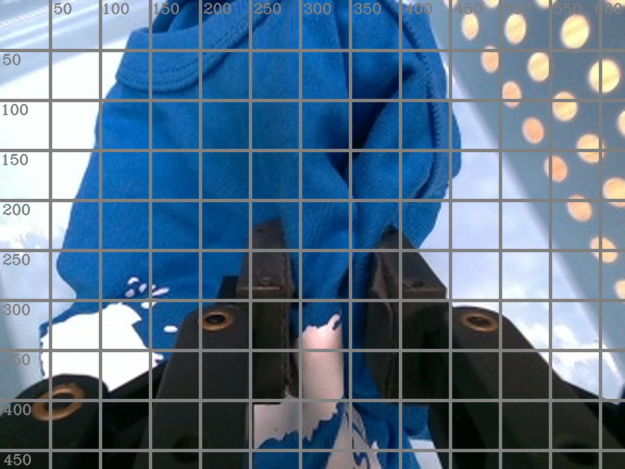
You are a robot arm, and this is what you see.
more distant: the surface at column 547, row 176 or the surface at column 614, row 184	The surface at column 547, row 176.
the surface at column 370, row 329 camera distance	8.7 centimetres.
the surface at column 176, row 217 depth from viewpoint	11.8 centimetres.
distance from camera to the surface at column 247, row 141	9.6 centimetres.
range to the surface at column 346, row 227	8.4 centimetres.
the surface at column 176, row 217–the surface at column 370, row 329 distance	6.4 centimetres.
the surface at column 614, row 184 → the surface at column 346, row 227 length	9.5 centimetres.
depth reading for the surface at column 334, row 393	8.2 centimetres.
